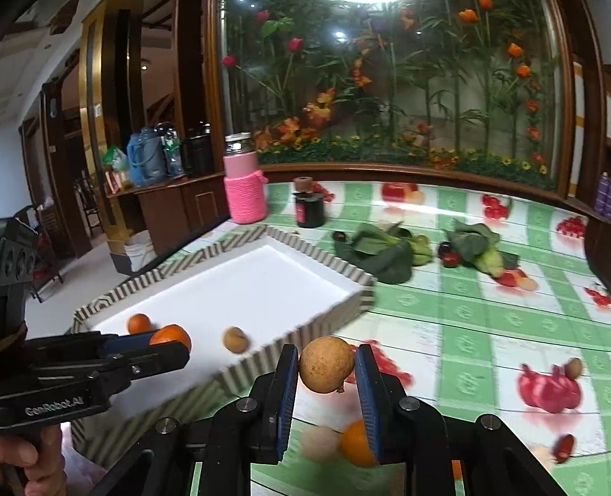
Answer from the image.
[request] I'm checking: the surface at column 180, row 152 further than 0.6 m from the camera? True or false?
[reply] True.
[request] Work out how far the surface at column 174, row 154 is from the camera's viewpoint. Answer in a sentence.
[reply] The camera sees the surface at column 174, row 154 at a depth of 1.47 m.
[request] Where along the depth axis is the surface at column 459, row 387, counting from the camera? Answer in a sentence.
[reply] Along the camera's viewing axis, the surface at column 459, row 387 is 0.18 m out.
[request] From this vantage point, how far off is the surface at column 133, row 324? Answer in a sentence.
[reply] Measured from the camera, the surface at column 133, row 324 is 0.25 m away.
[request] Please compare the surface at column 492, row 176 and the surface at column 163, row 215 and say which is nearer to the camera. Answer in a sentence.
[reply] Between the surface at column 492, row 176 and the surface at column 163, row 215, the one closer to the camera is the surface at column 492, row 176.
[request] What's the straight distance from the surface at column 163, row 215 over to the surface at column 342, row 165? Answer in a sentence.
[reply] Measured in 3D, the distance from the surface at column 163, row 215 to the surface at column 342, row 165 is 1.07 m.
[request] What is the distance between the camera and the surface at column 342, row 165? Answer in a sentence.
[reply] Measured from the camera, the surface at column 342, row 165 is 1.21 m away.
